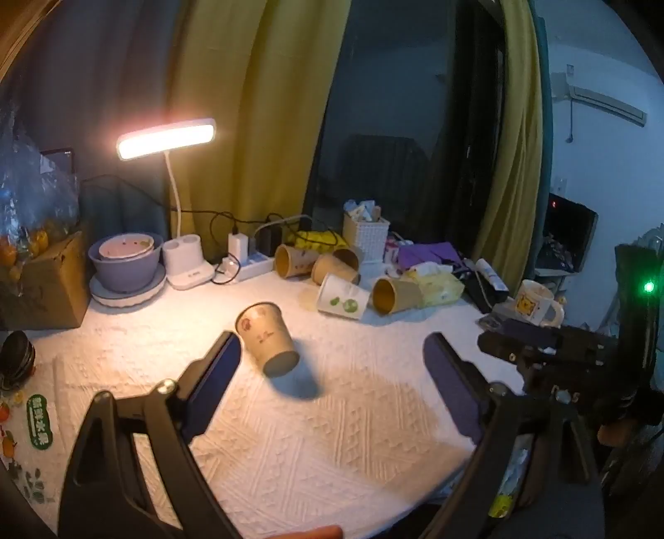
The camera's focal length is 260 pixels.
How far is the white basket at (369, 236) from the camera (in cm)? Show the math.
Actual size: about 11.4 cm
Opposite edges: (343, 236), (385, 241)
Size in pixels = sqrt((385 - 343)^2 + (241 - 236)^2) = 42 px
Distance = focal length * actual size / size in pixels = 260 * 11.4 / 42 = 70.6 cm
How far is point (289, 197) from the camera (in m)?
0.577
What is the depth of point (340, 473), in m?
0.195
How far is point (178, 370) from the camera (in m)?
0.273
